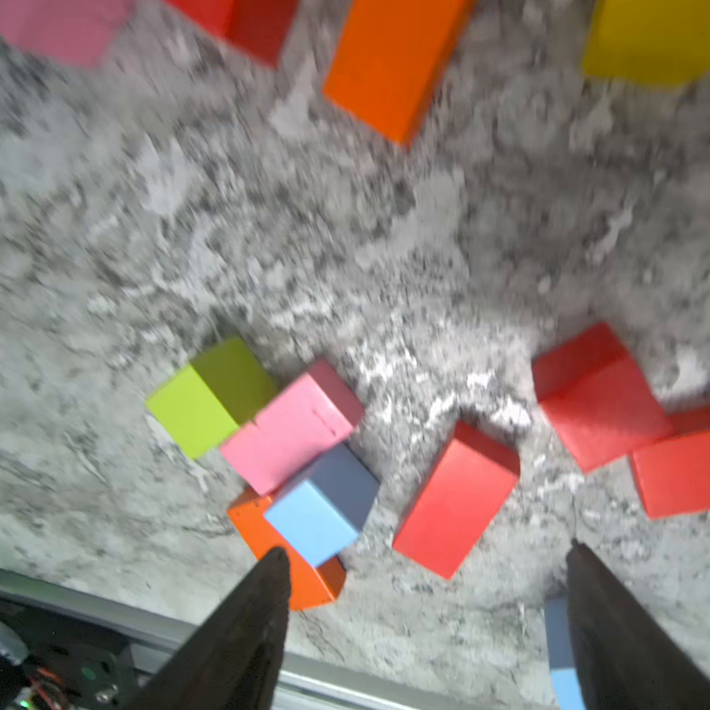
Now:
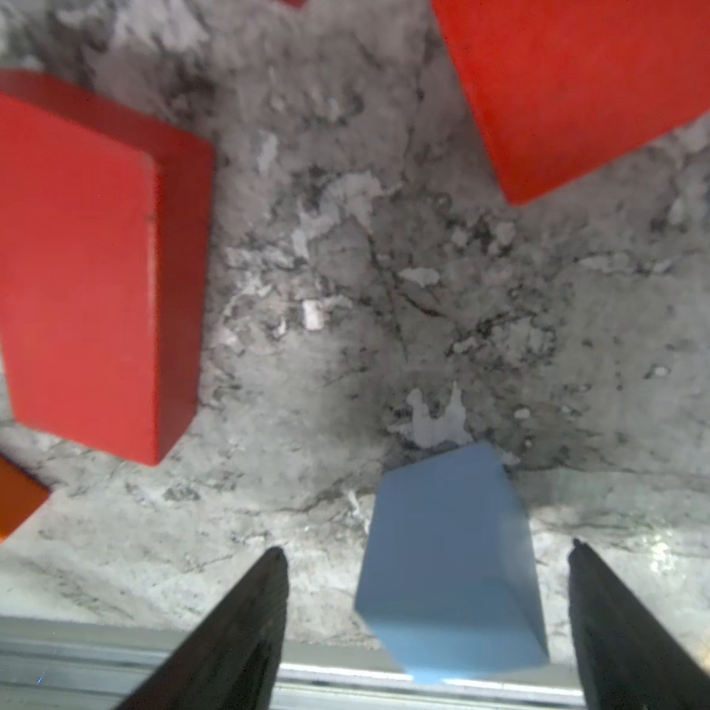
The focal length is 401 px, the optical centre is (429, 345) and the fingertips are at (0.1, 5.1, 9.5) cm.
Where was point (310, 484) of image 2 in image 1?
[501, 597]
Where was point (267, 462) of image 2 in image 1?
[482, 581]
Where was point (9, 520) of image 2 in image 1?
[335, 588]
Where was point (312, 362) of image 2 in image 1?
[527, 538]
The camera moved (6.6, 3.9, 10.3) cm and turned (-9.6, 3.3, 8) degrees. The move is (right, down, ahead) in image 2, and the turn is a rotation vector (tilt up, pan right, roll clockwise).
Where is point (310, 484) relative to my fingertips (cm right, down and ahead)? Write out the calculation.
Match in image 1: (501, 597)
Lens distortion: small
Without the rotation = (501, 597) rotated by (9.6, -3.3, -8) degrees = (499, 500)
Parallax in x = 499 - 310 = 189 px
Pixels from centre = 499 - 429 = 70 px
Depth = (focal length * move right - pixels from centre * move ahead) / parallax = (401 * 6.6 - 70 * 10.3) / 189 = (2646.6 - 721) / 189 = 1925.6 / 189 = 10.2 cm
Right of the camera ~ -3.0 cm
Down from the camera ~ 3.3 cm
From the fingertips = (right, down, depth) - fingertips = (-3.0, 3.3, 10.2) - (0.1, 5.1, 9.5) = (-3.1, -1.8, 0.7) cm
Would closing now pinch that exact spot? maybe
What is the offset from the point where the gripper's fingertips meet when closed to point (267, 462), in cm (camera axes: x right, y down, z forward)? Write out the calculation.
Match in image 1: (482, 581)
Lens distortion: small
Without the rotation = (482, 581) rotated by (9.6, -3.3, -8) degrees = (481, 490)
Parallax in x = 481 - 267 = 214 px
Pixels from centre = 481 - 429 = 52 px
Depth = (focal length * move right - pixels from centre * move ahead) / parallax = (401 * 6.6 - 52 * 10.3) / 214 = (2646.6 - 535.6) / 214 = 2111 / 214 = 9.9 cm
Right of the camera ~ -4.0 cm
Down from the camera ~ 2.7 cm
From the fingertips = (right, down, depth) - fingertips = (-4.0, 2.7, 9.9) - (0.1, 5.1, 9.5) = (-4.1, -2.4, 0.4) cm
Would closing now pinch that exact spot? no
